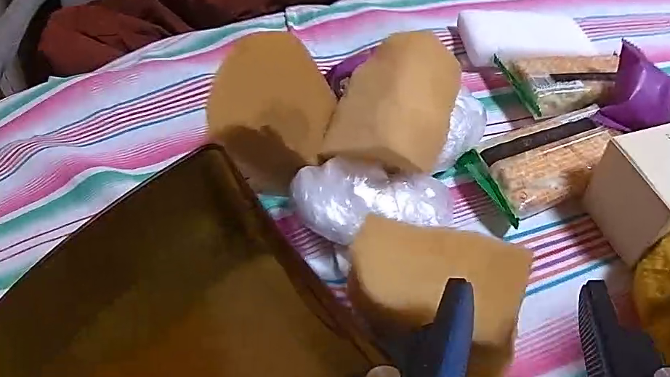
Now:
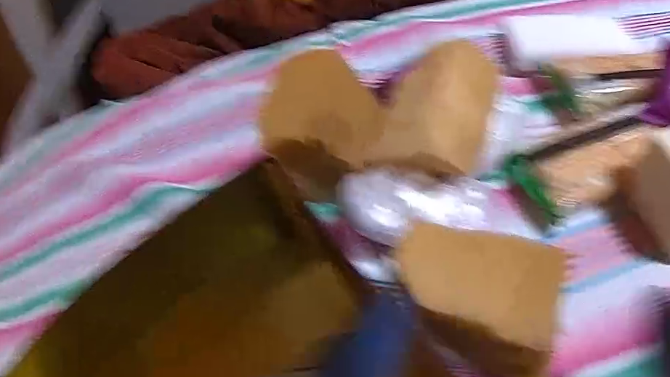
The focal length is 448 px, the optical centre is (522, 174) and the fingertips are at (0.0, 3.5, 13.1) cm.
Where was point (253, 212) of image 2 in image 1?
[196, 202]
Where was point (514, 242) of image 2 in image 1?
[478, 247]
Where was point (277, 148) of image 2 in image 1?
[223, 135]
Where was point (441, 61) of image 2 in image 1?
[397, 53]
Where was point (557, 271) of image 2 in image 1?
[516, 274]
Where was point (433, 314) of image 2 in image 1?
[392, 320]
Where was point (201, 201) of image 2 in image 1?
[142, 188]
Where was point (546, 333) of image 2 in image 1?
[506, 337]
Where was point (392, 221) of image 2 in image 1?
[346, 218]
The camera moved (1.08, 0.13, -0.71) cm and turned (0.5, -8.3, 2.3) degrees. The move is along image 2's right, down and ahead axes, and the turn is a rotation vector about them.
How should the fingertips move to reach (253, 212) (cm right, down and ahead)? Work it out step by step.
Match in image 1: (196, 202)
Lens distortion: too large to triangulate
Estimated depth ≈ 20.3 cm
Right of the camera ≈ -14.1 cm
Down from the camera ≈ 2.0 cm
From the fingertips = (right, down, depth) − fingertips = (-14.1, 2.0, 20.3) − (0.0, 3.5, 13.1) = (-14.1, -1.5, 7.2) cm
If I closed now, would that point be between the fingertips? no
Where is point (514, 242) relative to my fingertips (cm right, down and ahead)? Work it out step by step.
Match in image 1: (478, 247)
Lens distortion: small
With the camera's turn undone = (478, 247) rotated by (-0.5, 8.3, -2.3) degrees = (546, 251)
Shift in x = 546 − 514 = 32 px
Pixels from centre = 546 − 522 = 24 px
Depth = (focal length × move right − pixels from centre × move ahead) ÷ shift = (448 × 1.08 − 24 × (-0.71)) ÷ 32 = (483.84 − (-17.04)) ÷ 32 = 500.88 ÷ 32 = 15.7 cm
Right of the camera = (x − centre x) × depth ÷ focal length = (514 − 522) × 15.7 ÷ 448 = -0.3 cm
Down from the camera = (y − centre y) × depth ÷ focal length = (242 − 174) × 15.7 ÷ 448 = 2.4 cm
From the fingertips = (right, down, depth) − fingertips = (-0.3, 2.4, 15.7) − (0.0, 3.5, 13.1) = (-0.3, -1.1, 2.6) cm
If I closed now, would that point be between the fingertips? no
